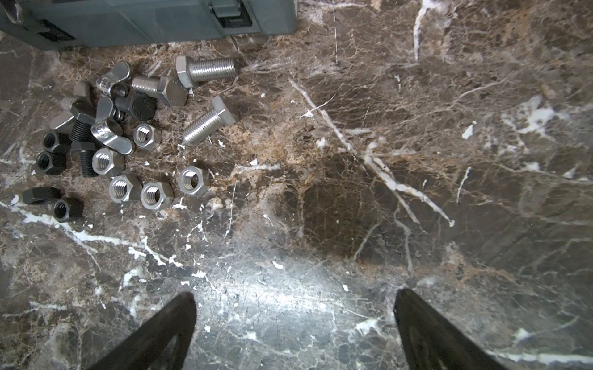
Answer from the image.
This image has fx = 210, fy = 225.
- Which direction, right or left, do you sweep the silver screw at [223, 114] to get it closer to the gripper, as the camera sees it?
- Right.
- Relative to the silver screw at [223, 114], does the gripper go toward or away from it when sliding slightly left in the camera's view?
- Toward.
